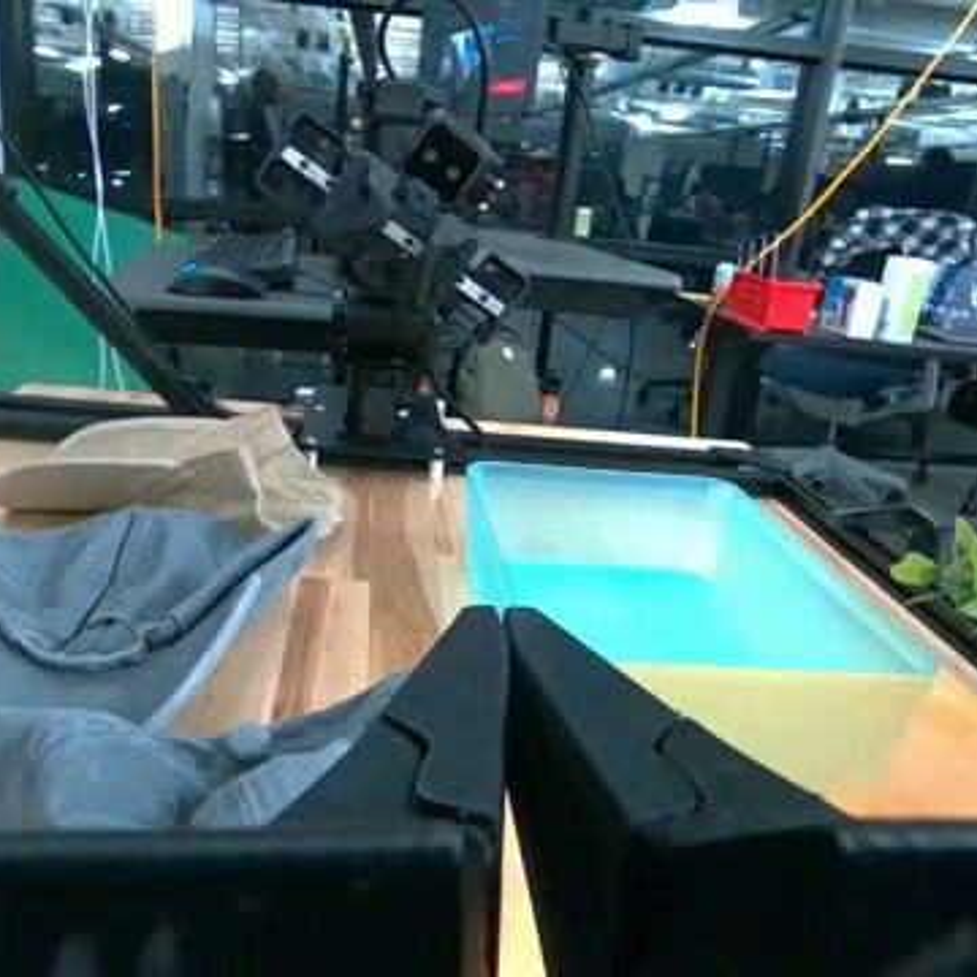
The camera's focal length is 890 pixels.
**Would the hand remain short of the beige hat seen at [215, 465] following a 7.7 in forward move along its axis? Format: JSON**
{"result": true}

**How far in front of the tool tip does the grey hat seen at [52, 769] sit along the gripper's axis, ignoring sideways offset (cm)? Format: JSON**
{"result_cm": 12}

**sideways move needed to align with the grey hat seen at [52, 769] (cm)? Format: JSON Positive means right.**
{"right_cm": -12}

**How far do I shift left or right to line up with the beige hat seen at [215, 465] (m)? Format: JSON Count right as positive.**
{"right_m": -0.14}

